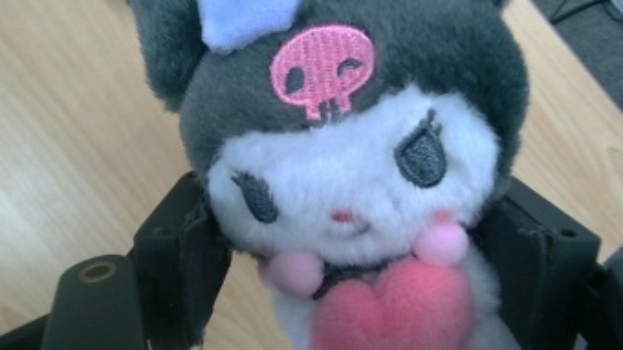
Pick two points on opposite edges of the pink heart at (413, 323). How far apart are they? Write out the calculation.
Actual size ≈ 2.9 cm
Edge pixels: (314, 323), (471, 323)
Size in the image = 471 − 314 = 157 px
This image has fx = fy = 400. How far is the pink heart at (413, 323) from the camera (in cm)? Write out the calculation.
Depth = focal length × actual size ÷ size in the image = 400 × 2.9 ÷ 157 = 7.4 cm
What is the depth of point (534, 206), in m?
0.08
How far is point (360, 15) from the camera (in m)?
0.07
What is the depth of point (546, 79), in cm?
34.1
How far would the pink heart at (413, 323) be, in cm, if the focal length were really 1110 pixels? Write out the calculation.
Depth = focal length × actual size ÷ size in the image = 1110 × 2.9 ÷ 157 = 20.5 cm
